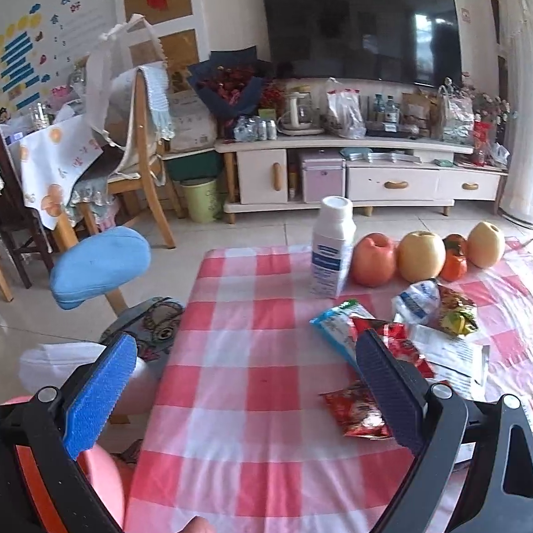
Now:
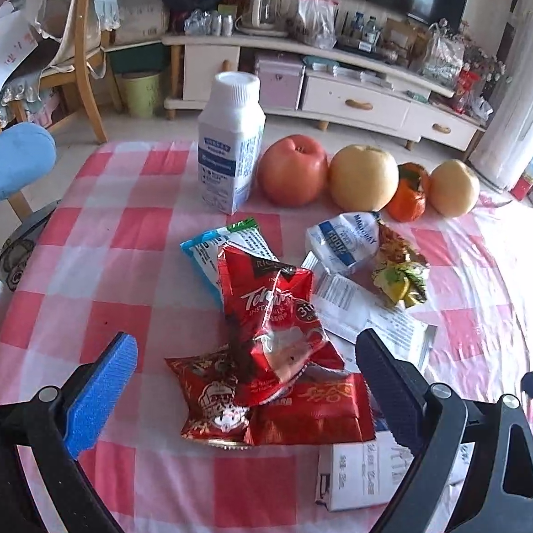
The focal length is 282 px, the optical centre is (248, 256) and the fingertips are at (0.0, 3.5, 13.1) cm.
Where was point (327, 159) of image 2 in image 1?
[395, 247]
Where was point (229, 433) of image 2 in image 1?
[374, 429]
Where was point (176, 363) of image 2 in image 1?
[329, 395]
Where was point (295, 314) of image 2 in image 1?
[402, 348]
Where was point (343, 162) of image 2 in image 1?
[406, 247]
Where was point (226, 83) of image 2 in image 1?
[332, 206]
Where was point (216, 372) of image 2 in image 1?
[356, 396]
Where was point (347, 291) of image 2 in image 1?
[426, 333]
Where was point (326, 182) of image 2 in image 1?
[396, 264]
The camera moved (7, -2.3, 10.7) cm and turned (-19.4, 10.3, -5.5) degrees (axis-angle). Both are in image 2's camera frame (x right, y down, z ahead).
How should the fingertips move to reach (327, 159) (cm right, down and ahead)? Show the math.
In image 1: (395, 247)
Lens distortion: too large to triangulate
Depth ≈ 28.4 cm
Right of the camera ≈ 8.6 cm
Down from the camera ≈ -10.4 cm
From the fingertips = (right, down, depth) - fingertips = (8.6, -10.4, 28.4) - (0.0, 3.5, 13.1) = (8.6, -13.9, 15.3) cm
Would closing now pinch that exact spot? no
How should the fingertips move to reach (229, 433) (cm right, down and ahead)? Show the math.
In image 1: (374, 429)
Lens distortion: too large to triangulate
Depth ≈ 14.7 cm
Right of the camera ≈ -1.1 cm
Down from the camera ≈ 10.8 cm
From the fingertips = (right, down, depth) - fingertips = (-1.1, 10.8, 14.7) - (0.0, 3.5, 13.1) = (-1.1, 7.3, 1.6) cm
Would closing now pinch that exact spot? no
